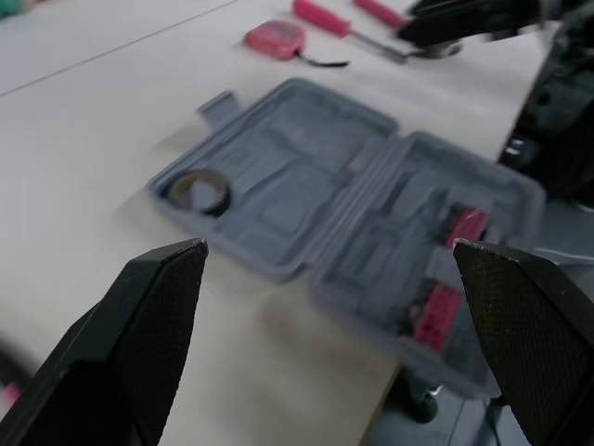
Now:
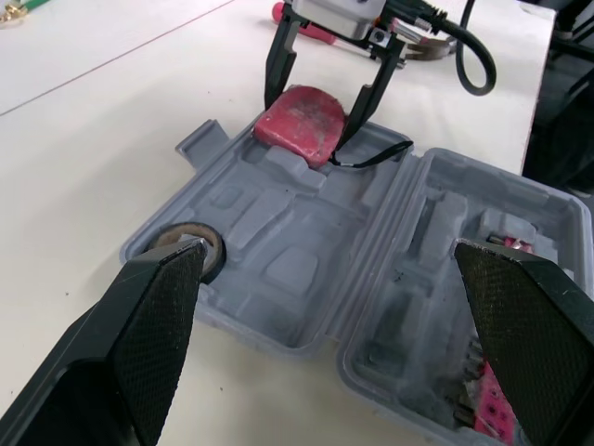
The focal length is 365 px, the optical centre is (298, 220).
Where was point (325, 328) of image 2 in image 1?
[304, 256]
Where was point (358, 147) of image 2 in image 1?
[352, 125]
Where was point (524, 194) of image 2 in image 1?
[491, 176]
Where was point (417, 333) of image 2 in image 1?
[379, 271]
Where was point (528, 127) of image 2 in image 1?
[510, 124]
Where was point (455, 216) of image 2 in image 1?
[426, 186]
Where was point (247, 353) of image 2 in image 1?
[241, 272]
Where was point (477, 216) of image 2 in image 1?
[445, 189]
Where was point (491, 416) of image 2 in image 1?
[426, 331]
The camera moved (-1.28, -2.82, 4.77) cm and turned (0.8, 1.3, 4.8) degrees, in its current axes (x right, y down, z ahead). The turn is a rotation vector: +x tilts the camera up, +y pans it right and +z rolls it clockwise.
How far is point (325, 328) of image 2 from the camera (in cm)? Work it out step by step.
In image 1: (304, 256)
Lens distortion: small
Without the rotation = (304, 256) rotated by (-0.8, -1.3, -4.8) degrees = (299, 261)
Shift in y = 261 − 328 = -67 px
Pixels from centre = 261 − 220 = 41 px
Depth = (focal length × move down − pixels from centre × move ahead) / shift = (365 × (-2.82) − 41 × 4.77) / (-67) = (-1029.3 − 195.57) / (-67) = -1224.87 / (-67) = 18.3 cm
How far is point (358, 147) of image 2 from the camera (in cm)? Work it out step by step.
In image 1: (352, 125)
Lens distortion: small
Without the rotation = (352, 125) rotated by (-0.8, -1.3, -4.8) degrees = (336, 127)
Shift in x = 336 − 358 = -22 px
Pixels from centre = 336 − 298 = 38 px
Depth = (focal length × move right − pixels from centre × move ahead) / shift = (365 × (-1.28) − 38 × 4.77) / (-22) = (-467.2 − 181.26) / (-22) = -648.46 / (-22) = 29.5 cm
